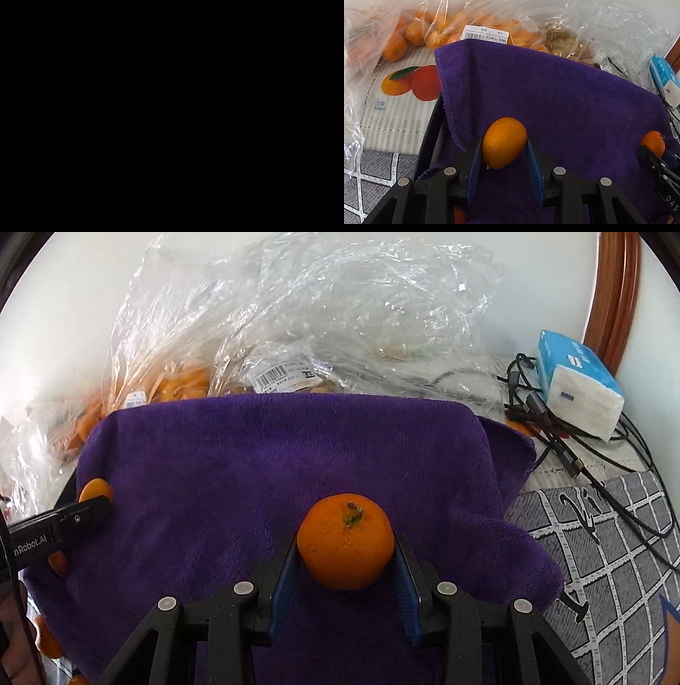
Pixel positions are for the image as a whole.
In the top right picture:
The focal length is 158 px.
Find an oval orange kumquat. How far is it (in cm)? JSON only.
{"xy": [504, 145], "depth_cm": 10.4}
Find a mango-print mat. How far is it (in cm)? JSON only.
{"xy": [404, 87], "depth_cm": 15.5}
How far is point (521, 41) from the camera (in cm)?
17.3
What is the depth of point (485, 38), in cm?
16.7
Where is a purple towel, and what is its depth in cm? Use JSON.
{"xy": [558, 97], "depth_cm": 17.1}
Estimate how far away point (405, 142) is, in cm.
12.2
